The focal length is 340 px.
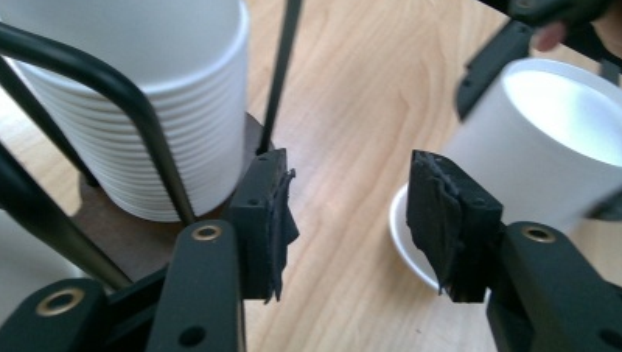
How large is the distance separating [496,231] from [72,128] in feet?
0.44

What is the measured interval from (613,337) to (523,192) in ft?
0.26

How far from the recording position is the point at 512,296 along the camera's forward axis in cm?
6.7

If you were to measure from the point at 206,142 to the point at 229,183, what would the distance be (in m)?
0.05

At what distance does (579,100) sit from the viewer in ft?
0.40

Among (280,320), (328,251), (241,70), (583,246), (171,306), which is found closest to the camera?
(171,306)

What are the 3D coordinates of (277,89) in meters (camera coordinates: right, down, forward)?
(-0.016, -0.041, 0.159)

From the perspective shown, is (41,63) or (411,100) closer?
(41,63)

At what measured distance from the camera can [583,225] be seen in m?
0.24

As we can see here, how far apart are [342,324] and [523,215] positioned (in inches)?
4.10

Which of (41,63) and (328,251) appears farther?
(328,251)

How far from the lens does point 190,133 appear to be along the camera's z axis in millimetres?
123

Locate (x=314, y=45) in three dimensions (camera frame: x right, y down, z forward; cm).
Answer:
(0.3, -11.0, 28.5)

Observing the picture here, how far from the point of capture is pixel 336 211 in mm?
210

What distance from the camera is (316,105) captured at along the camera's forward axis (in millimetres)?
251

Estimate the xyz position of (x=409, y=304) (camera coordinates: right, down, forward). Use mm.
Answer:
(56, 72, 189)

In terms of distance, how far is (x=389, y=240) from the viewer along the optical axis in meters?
0.21

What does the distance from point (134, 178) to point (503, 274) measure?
0.440 feet

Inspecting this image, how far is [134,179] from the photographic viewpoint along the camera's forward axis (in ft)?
0.46

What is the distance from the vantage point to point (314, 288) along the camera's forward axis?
0.603 feet

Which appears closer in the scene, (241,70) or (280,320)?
(241,70)

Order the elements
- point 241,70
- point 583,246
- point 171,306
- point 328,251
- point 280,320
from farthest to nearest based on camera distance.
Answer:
point 583,246 > point 328,251 > point 280,320 > point 241,70 > point 171,306

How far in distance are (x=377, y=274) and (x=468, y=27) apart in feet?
0.95
